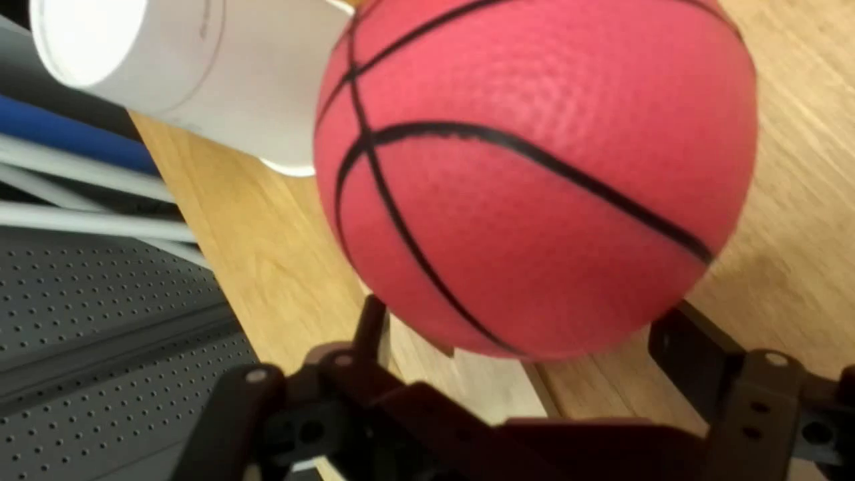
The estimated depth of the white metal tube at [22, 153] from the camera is 0.591 m.
